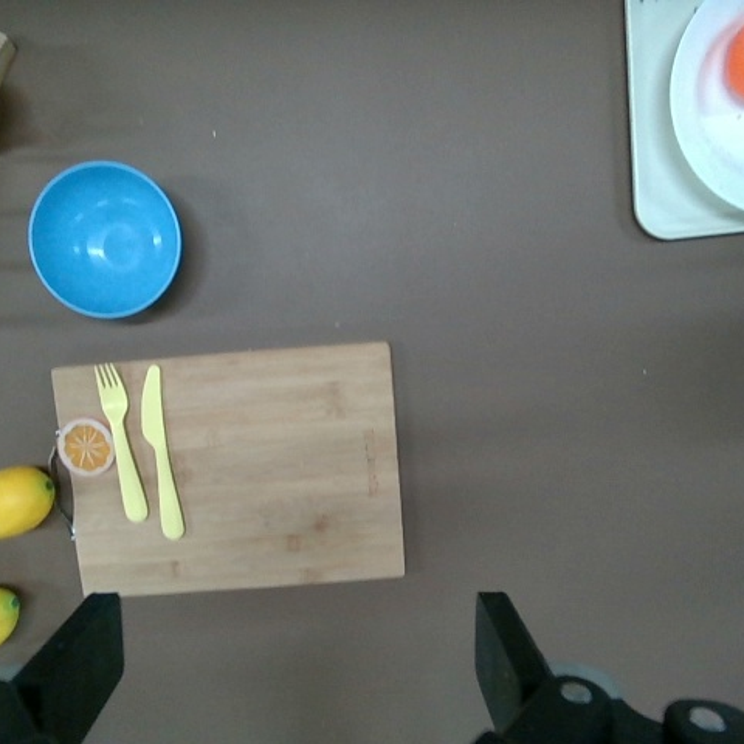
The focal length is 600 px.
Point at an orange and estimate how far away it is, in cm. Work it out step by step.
Position in the image: (87, 453)
Opposite edges: (86, 419), (86, 475)
Size in pixels = 475 - 419 = 56 px
Physical size ≈ 5.5 cm
Distance from the camera = focal length * physical size / size in pixels = 600 * 5.5 / 56 = 58.9 cm
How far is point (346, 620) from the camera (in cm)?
61.8
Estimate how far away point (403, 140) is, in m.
0.566
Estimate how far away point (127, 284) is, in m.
0.564
